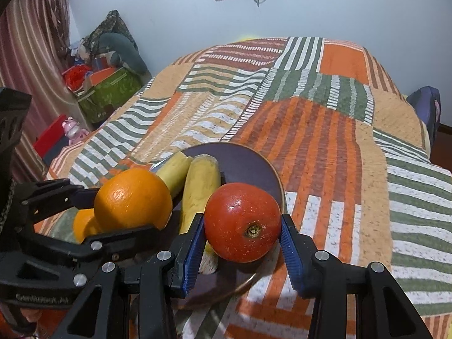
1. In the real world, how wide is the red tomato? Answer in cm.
approximately 4.3 centimetres
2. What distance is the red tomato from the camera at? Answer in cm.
approximately 9.5 centimetres
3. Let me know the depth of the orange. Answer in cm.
approximately 11.5 centimetres
